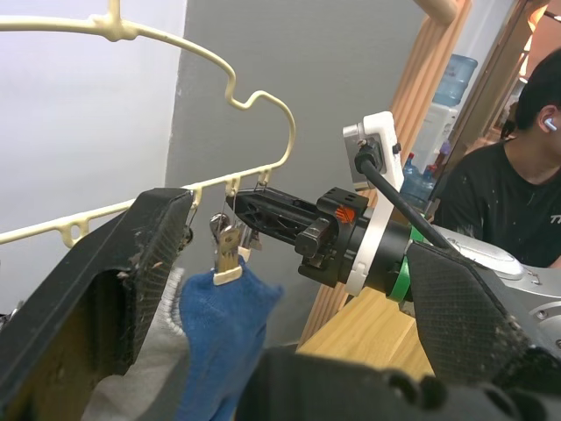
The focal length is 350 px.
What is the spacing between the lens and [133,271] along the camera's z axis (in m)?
0.063

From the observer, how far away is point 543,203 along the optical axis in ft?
2.863

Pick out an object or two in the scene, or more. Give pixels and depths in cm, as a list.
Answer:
- person [517, 194]: 87.8 cm

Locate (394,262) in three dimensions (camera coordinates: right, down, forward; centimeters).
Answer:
(7.0, 3.3, 21.4)

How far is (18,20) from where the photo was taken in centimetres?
10.5

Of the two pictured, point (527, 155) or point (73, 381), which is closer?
point (73, 381)

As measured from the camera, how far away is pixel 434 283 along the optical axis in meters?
0.092

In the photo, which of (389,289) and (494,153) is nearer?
(389,289)

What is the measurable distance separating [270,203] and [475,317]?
175mm

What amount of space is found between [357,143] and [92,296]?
0.175m

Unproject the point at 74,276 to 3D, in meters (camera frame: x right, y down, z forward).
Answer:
(-0.037, 0.012, 0.061)

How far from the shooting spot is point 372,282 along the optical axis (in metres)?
0.227

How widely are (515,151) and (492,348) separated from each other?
99.0 centimetres

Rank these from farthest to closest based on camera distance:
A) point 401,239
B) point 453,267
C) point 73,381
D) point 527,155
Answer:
point 527,155 → point 401,239 → point 453,267 → point 73,381

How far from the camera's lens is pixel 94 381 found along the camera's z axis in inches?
2.62

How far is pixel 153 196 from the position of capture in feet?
0.283

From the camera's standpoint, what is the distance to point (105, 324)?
0.210 feet

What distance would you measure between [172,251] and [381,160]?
15.2 cm
